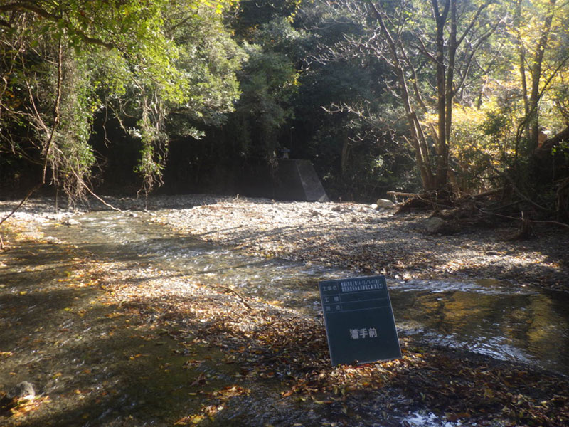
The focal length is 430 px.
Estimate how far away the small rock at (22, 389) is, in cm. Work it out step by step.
Edge pixels: (6, 394), (35, 392)
True size: about 21.5 cm
Size in the image = sqrt((35 - 6)^2 + (394 - 392)^2) = 29 px
Distance from the camera = focal length * true size / size in the image = 430 * 21.5 / 29 = 318.8 cm
